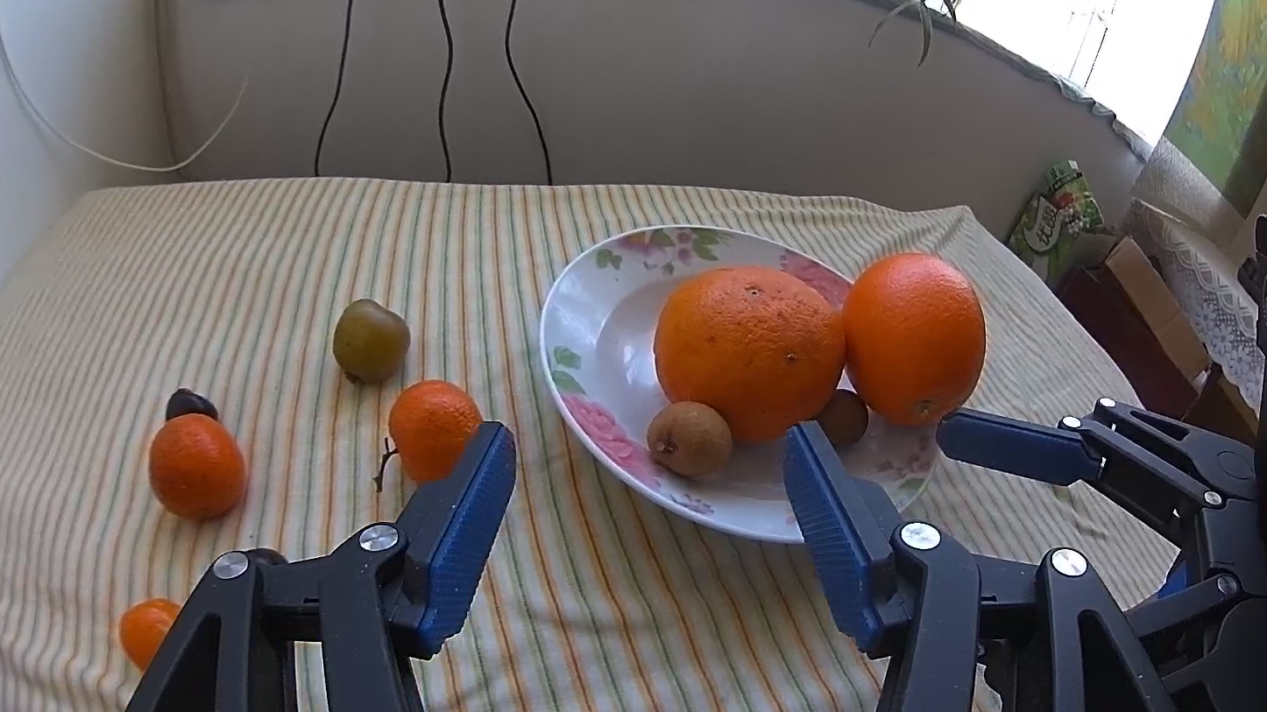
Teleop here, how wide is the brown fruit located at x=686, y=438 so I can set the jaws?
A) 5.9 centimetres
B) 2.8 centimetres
B) 2.8 centimetres
